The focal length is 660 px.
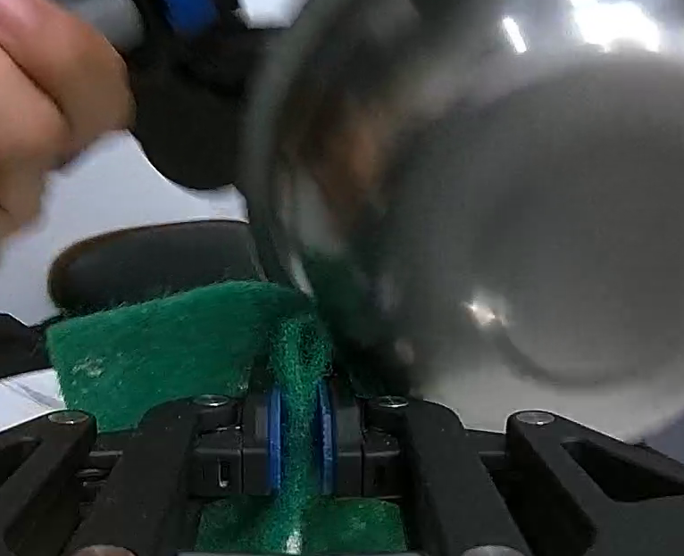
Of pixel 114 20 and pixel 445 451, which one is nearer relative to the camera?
pixel 445 451

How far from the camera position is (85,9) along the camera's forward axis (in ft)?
0.455

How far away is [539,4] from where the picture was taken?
0.339 ft

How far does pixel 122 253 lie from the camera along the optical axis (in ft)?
2.729

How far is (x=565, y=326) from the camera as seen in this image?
0.387 ft

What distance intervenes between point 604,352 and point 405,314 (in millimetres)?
40

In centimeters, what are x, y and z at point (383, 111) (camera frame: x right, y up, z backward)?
(0.7, 2.9, -11.2)

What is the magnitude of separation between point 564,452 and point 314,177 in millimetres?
70

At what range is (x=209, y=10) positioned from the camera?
149 millimetres

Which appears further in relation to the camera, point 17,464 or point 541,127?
point 541,127

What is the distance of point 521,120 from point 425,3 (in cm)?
3.0

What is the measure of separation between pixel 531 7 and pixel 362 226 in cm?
4.8

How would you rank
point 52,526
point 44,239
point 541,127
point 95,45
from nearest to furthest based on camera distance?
point 52,526
point 541,127
point 95,45
point 44,239

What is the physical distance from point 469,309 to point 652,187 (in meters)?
0.039

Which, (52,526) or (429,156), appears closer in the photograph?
(52,526)

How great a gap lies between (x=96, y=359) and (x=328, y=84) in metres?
0.075

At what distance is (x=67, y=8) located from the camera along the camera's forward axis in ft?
0.452

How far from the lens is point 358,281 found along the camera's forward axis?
12.1 centimetres

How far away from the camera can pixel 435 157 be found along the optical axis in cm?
10.7

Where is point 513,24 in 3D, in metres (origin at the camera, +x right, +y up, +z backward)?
(0.029, 0.042, -0.103)

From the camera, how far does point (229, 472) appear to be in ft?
0.298

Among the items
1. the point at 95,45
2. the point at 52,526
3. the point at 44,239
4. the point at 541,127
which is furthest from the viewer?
the point at 44,239

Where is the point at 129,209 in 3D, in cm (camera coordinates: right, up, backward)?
(-30.6, 9.6, -92.1)
